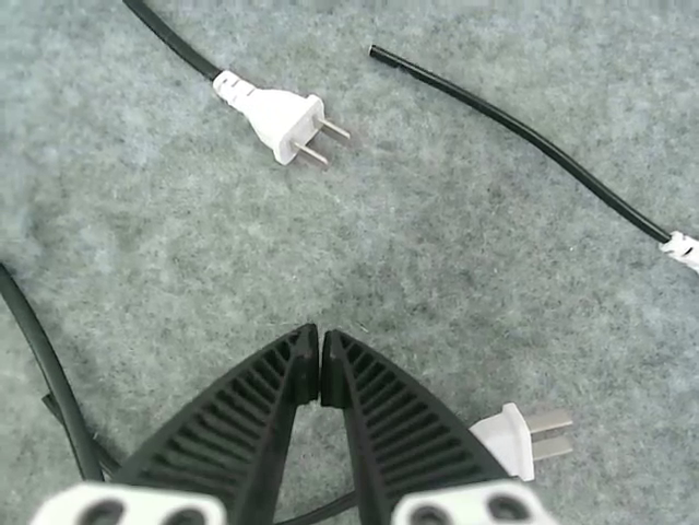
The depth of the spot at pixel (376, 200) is 174 mm.
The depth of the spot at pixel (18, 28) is 174 mm.
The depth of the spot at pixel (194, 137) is 172 mm.
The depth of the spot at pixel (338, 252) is 170 mm.
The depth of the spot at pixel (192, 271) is 164 mm.
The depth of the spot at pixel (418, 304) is 169 mm.
